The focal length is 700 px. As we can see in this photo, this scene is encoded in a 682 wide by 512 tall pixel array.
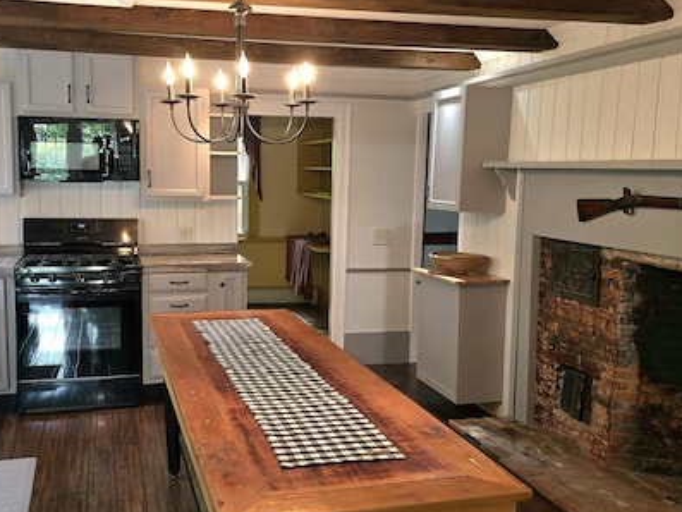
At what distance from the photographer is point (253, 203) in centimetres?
760

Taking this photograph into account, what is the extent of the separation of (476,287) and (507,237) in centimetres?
39

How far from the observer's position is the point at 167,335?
119 inches

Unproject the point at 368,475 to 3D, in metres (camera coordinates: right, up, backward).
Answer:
(0.07, -0.54, -1.72)

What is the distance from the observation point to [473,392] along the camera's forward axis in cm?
462

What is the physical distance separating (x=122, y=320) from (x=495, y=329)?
2.42 m

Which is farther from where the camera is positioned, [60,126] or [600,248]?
[60,126]

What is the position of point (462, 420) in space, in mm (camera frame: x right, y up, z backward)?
(782, -1058, -4566)

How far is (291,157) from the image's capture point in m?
7.68

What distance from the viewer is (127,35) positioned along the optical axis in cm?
431

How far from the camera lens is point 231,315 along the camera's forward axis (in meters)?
3.47

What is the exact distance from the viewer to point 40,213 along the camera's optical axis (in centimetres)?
484

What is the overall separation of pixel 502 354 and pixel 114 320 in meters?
2.53

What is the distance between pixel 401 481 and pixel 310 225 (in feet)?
20.3

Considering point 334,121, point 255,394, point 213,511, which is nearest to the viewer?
point 213,511

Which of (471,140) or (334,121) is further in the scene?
(334,121)

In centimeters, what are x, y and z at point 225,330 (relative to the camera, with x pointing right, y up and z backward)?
(-52, -34, -314)

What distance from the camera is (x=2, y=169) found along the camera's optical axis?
450 cm

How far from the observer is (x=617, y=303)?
3.71 metres

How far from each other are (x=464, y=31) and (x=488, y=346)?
6.47ft

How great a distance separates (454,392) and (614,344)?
3.84ft

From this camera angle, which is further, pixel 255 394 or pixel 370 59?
pixel 370 59

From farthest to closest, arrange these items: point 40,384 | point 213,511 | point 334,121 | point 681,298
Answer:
point 334,121 → point 40,384 → point 681,298 → point 213,511
